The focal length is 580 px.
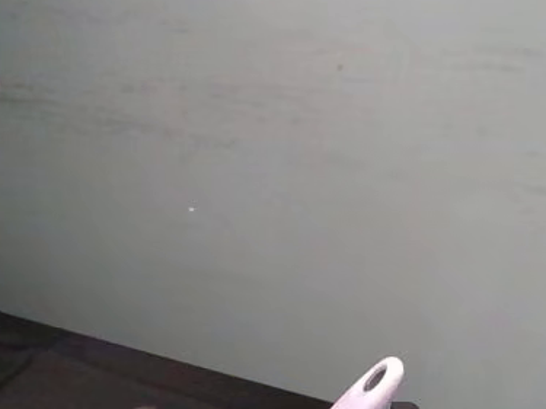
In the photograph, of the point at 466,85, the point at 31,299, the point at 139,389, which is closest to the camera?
the point at 139,389

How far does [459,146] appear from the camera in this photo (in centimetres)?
68.9

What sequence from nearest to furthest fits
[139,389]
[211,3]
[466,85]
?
[139,389] → [466,85] → [211,3]

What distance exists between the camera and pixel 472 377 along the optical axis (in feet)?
2.50

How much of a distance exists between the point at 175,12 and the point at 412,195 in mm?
380

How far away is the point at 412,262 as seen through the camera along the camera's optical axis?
739mm

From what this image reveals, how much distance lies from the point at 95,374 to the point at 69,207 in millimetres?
446

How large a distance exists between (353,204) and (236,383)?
13.17 inches

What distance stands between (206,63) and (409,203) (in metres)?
0.31

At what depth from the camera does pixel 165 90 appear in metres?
0.77

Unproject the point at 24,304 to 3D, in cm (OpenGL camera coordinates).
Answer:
(-41.5, -16.8, -92.6)

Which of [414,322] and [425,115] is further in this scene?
[414,322]

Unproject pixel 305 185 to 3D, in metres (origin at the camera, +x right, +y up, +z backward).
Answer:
(0.040, 0.024, -0.749)

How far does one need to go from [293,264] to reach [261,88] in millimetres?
238

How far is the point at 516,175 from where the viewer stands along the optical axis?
682 millimetres

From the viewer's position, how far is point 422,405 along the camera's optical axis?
790 millimetres

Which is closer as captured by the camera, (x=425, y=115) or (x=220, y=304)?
(x=425, y=115)

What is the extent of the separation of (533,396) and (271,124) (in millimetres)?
483

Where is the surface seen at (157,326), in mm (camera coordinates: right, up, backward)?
(-176, -187, -864)

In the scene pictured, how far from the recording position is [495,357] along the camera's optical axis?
0.75m

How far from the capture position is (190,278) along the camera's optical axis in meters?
0.83

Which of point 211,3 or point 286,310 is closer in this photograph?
point 211,3

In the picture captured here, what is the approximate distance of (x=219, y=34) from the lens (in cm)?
72.7
